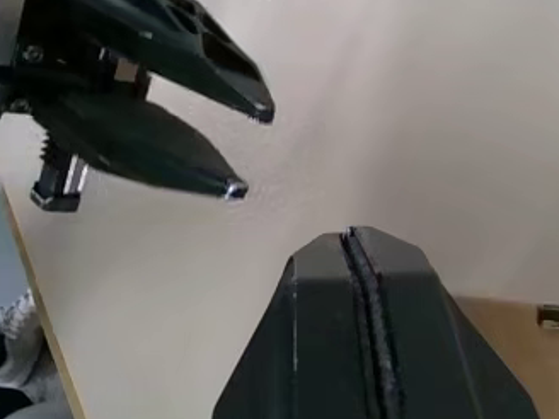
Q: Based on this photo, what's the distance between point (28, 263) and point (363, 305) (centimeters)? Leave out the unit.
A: 27.0
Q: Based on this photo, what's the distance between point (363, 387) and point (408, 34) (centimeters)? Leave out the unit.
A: 21.6
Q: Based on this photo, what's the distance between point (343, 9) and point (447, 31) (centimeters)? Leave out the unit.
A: 4.8
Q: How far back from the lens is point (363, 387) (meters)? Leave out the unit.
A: 0.062
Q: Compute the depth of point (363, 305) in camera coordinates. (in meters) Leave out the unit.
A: 0.071
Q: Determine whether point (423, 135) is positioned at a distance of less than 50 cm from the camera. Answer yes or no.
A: Yes
